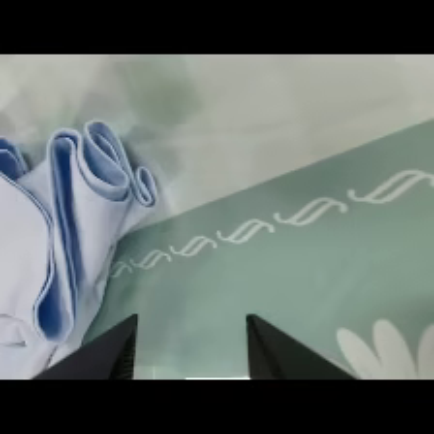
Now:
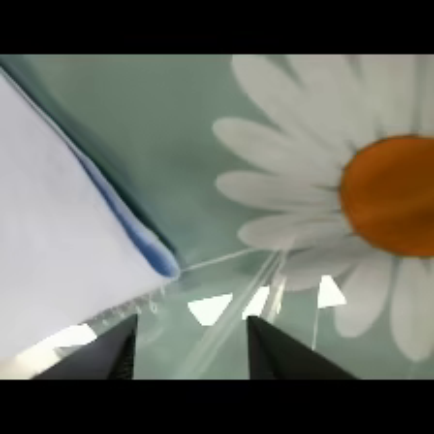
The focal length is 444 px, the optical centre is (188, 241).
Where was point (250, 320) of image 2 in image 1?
on the gripper
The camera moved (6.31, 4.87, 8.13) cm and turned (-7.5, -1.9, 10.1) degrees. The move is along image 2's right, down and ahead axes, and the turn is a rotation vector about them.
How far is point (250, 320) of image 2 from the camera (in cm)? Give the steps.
Match in image 1: it moves with the camera, so can't triangulate
Depth ≈ 18.9 cm
